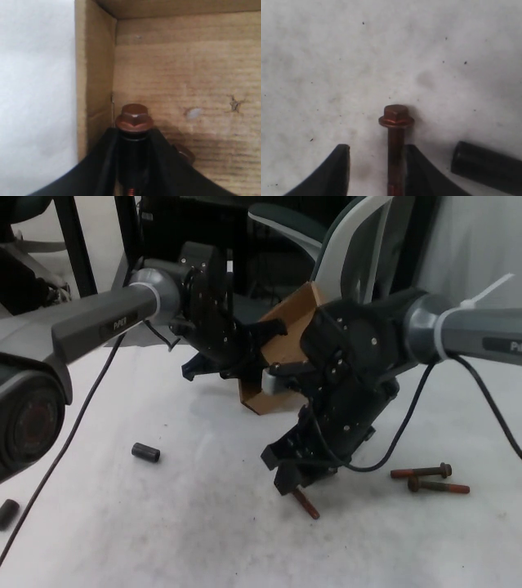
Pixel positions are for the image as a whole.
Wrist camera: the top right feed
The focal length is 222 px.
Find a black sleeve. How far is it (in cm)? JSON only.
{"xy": [486, 169], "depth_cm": 11.1}
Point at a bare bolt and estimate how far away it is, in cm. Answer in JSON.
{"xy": [395, 154], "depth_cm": 12.9}
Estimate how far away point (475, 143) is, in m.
0.124
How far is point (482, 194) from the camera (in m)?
0.127
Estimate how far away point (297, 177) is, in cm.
16.9
